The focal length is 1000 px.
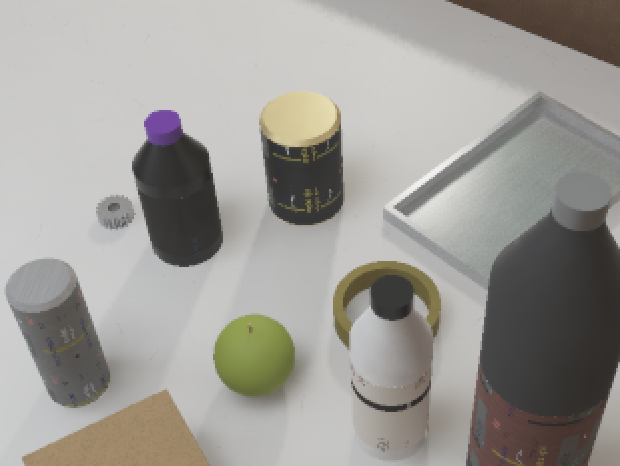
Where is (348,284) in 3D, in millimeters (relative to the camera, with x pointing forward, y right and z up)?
(872, 34, -45)

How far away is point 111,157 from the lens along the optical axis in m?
1.04

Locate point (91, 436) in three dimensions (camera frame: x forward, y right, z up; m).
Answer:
(0.739, -0.162, -0.151)

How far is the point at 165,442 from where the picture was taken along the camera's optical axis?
28.83 inches

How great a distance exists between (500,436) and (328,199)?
340mm

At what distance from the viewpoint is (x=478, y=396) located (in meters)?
0.67

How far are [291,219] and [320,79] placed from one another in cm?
22.5

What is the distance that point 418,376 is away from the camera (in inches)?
27.67

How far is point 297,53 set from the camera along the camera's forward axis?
1140mm

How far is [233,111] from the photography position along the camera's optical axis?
1076 millimetres

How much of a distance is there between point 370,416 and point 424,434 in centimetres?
6.2

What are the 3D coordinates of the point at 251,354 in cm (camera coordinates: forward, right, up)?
(78.5, -4.6, -9.6)

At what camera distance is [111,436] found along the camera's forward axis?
2.422 feet

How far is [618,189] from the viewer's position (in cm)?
94.5

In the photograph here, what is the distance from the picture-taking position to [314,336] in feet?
2.84

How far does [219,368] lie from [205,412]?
0.151ft
